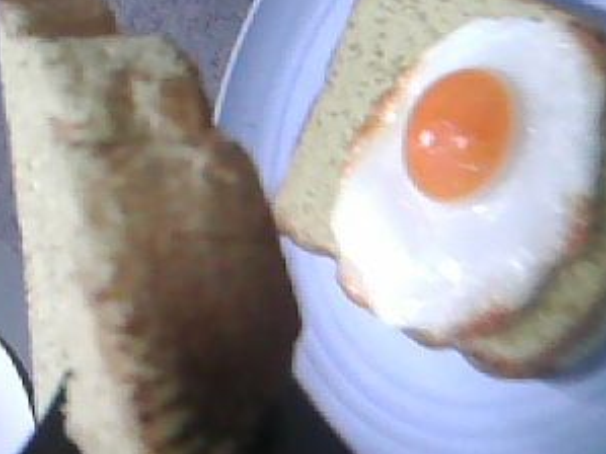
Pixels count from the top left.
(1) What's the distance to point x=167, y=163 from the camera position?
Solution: 3.5 in
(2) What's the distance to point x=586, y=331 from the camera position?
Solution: 11.0 in
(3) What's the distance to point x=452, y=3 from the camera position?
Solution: 12.6 in
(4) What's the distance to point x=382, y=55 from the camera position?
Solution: 13.3 in
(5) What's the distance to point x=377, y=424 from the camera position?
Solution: 13.3 in
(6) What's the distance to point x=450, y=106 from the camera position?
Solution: 11.5 in
